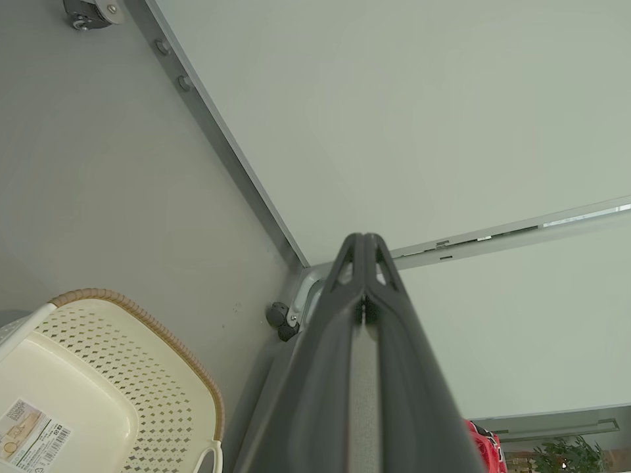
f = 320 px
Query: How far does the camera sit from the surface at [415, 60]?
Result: 0.604 metres
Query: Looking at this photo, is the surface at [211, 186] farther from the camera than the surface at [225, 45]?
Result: yes
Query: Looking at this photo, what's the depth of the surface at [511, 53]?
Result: 0.557 metres
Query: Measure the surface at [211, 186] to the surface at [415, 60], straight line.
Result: 0.536 metres
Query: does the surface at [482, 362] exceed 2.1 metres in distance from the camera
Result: no
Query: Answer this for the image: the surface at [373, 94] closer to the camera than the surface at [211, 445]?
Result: no
